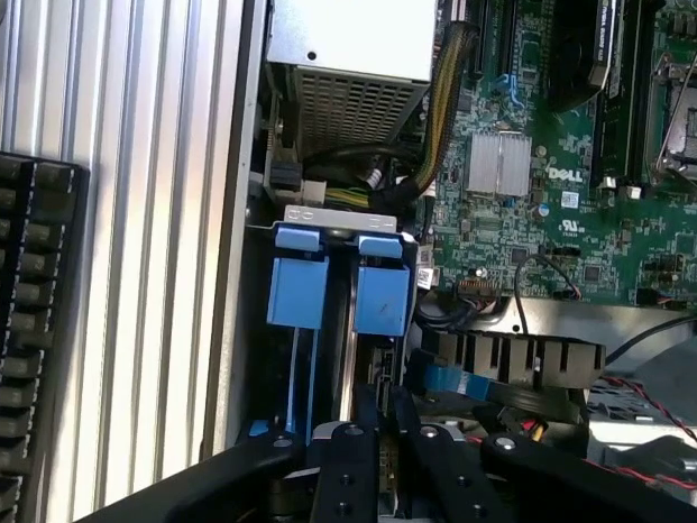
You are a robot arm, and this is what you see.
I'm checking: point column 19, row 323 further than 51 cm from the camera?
no
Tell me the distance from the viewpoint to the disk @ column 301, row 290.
17.3 cm
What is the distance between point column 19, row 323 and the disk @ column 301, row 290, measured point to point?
22.5 cm
